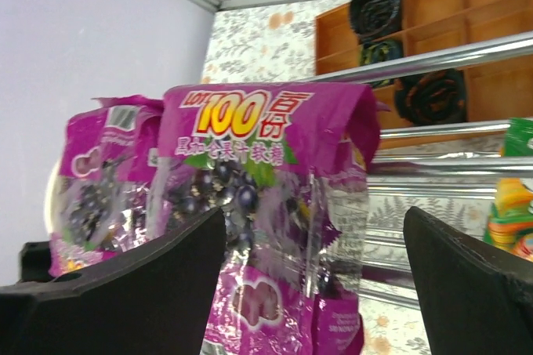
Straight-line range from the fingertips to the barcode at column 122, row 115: 208 mm.
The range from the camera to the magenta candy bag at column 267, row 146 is 154 mm.
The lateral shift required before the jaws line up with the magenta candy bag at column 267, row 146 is 21 mm left.
